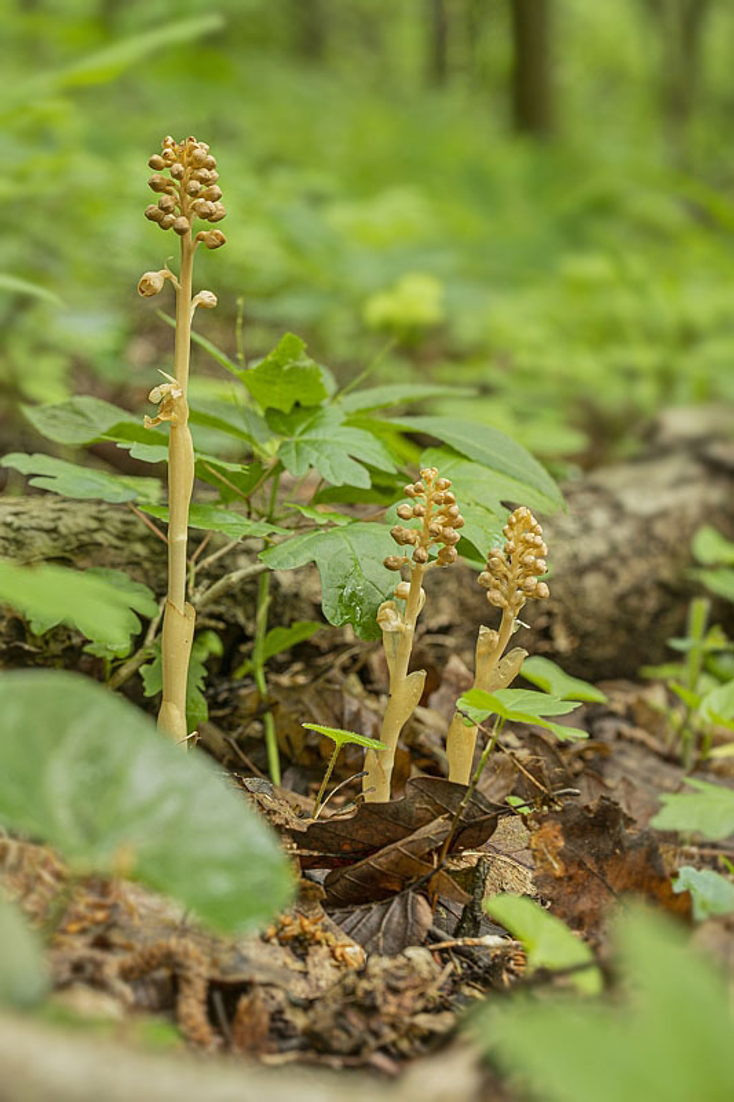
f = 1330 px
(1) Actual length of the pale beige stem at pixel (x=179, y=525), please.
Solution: 19.8 cm.
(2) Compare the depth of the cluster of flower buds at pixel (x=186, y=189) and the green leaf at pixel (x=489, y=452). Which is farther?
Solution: The green leaf.
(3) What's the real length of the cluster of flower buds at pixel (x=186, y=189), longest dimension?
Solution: 4.4 cm.
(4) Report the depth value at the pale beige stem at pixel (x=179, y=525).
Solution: 52.1 cm.
